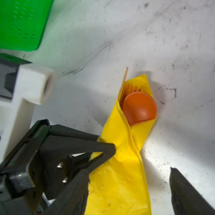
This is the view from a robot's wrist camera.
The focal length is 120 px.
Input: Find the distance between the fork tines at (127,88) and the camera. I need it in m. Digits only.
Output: 0.143
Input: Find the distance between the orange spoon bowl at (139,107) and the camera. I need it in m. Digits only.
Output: 0.137
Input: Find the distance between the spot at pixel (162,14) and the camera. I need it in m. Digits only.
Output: 0.135
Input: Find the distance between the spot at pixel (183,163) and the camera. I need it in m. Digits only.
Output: 0.125
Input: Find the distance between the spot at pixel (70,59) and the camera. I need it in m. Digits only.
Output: 0.240
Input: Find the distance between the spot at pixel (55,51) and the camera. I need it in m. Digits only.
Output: 0.271
